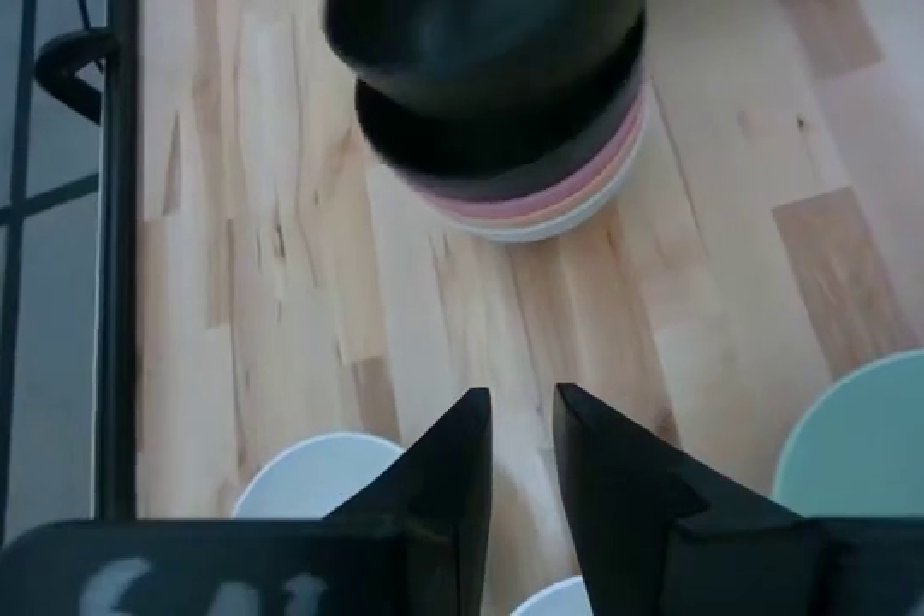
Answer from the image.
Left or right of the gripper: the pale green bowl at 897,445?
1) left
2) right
2

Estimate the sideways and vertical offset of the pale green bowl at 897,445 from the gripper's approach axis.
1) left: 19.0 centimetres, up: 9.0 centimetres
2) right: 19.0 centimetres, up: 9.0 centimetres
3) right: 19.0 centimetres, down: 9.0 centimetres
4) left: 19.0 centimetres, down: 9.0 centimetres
3

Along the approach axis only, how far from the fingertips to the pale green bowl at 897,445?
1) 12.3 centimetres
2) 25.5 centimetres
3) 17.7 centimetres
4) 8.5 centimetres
1

